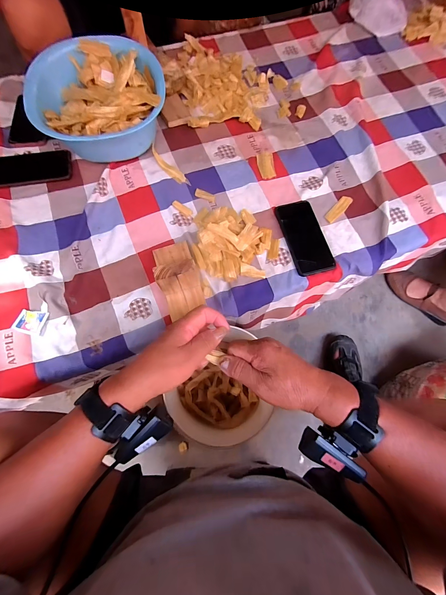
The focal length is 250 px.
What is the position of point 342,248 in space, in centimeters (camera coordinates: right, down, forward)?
(24.3, -9.9, 52.1)

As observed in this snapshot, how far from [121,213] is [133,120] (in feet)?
0.579

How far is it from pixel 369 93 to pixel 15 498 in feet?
3.225

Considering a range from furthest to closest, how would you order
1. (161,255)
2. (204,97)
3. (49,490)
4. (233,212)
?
(204,97), (233,212), (161,255), (49,490)

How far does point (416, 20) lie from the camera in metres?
0.708

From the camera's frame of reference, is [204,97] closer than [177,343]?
No

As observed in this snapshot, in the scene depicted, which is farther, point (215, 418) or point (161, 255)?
point (215, 418)

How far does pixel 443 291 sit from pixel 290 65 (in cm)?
77.5

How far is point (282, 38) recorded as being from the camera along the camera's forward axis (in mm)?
701

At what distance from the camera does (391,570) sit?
22.2cm

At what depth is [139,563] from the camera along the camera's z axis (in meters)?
0.230

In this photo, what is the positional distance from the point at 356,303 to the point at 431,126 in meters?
0.499

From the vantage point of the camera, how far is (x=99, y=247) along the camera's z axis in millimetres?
511

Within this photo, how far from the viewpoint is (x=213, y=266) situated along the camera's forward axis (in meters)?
0.497

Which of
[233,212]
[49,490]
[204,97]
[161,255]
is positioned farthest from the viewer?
[204,97]

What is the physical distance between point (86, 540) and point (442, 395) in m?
0.730

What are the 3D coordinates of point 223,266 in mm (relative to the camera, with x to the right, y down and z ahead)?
(0, -60, 496)

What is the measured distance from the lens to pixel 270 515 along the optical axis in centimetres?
27.1

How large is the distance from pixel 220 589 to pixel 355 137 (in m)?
0.794

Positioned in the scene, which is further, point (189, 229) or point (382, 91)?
point (382, 91)

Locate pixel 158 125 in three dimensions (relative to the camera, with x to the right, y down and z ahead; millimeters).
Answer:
(-153, -408, 605)

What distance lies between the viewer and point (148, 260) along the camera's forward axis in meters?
0.510

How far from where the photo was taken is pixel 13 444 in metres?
0.295
